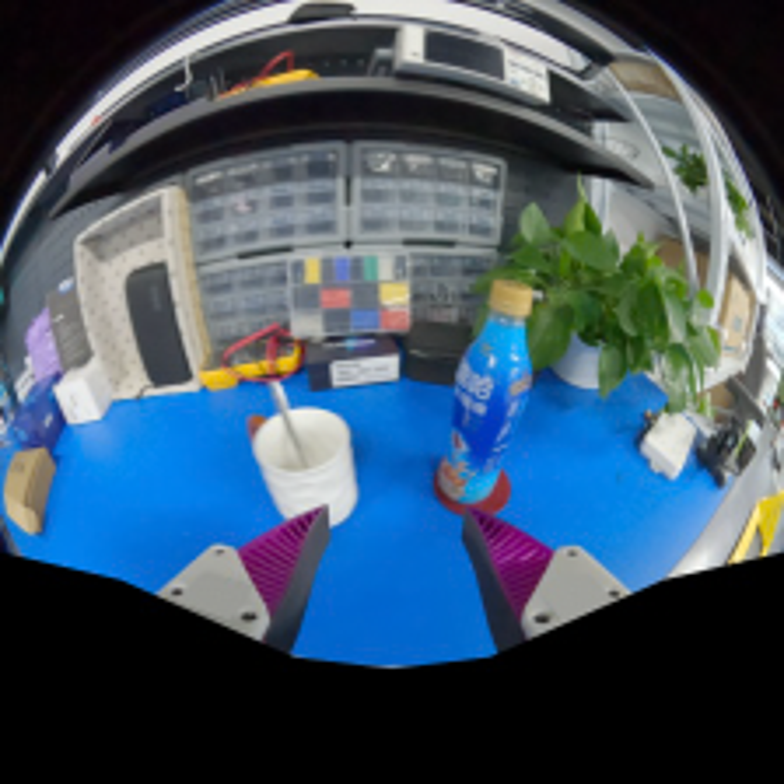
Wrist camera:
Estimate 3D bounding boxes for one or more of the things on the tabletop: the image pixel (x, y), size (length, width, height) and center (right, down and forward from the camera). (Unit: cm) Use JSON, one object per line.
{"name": "white mug", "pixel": [330, 474], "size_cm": [11.3, 8.6, 9.7], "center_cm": [-8.6, 7.0, 28.4]}

